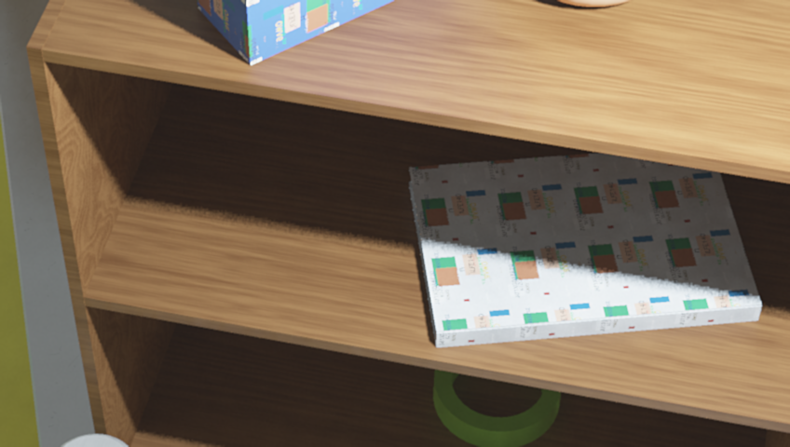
How much more distant from the viewpoint is the spot at pixel (597, 431) than the book @ (577, 248)?
a. 0.20 meters
b. 0.40 meters
c. 0.05 meters
d. 0.10 meters
Answer:
a. 0.20 meters
Which is nearer in depth, the spot at pixel (528, 270) or the spot at pixel (290, 435)?
a. the spot at pixel (290, 435)
b. the spot at pixel (528, 270)
Answer:
b. the spot at pixel (528, 270)
which of the spot at pixel (616, 10) and the spot at pixel (528, 391) does the camera see from farther away
a. the spot at pixel (616, 10)
b. the spot at pixel (528, 391)
Answer:
b. the spot at pixel (528, 391)
How far are the spot at pixel (528, 391) and the book @ (577, 248) from each other?
a. 0.42 meters
b. 0.26 meters
c. 0.16 meters
Answer:
b. 0.26 meters
Depth reading at the spot at pixel (619, 414)?
a. 4.33 meters
b. 2.18 meters
c. 1.54 meters
d. 3.07 meters
Answer:
c. 1.54 meters
I'm wondering how far the spot at pixel (528, 270) is from the spot at pixel (690, 221).
a. 0.06 meters
b. 0.13 meters
Answer:
b. 0.13 meters
camera to the spot at pixel (690, 221) distance pls
a. 2.23 meters
b. 3.68 meters
c. 6.08 meters
d. 1.35 meters
Answer:
d. 1.35 meters
